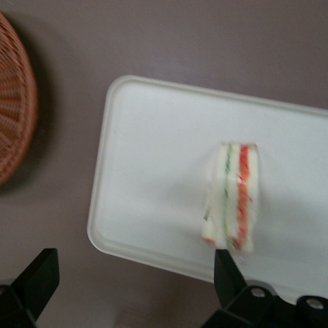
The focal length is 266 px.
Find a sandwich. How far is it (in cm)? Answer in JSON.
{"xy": [232, 198], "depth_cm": 36.4}
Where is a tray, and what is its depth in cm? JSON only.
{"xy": [156, 137], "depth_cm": 37.7}
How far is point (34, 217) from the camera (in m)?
0.44
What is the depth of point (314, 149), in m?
0.34
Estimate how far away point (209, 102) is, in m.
0.36
